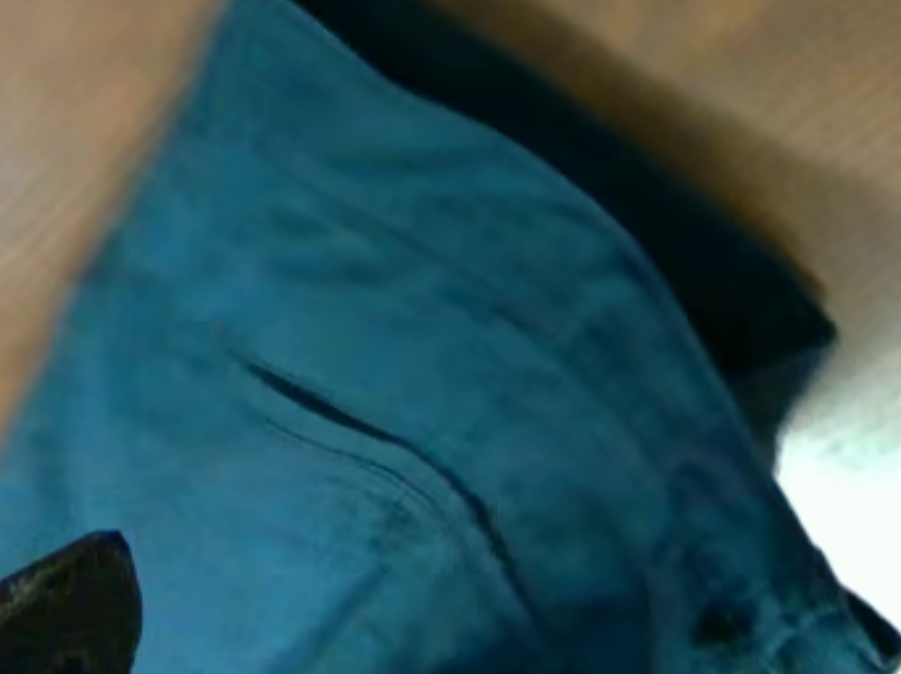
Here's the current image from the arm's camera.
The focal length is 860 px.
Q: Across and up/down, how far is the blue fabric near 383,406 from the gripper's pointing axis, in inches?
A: Left 2.1 inches, down 3.0 inches.
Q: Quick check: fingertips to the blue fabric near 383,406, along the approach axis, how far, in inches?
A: Approximately 6.2 inches.
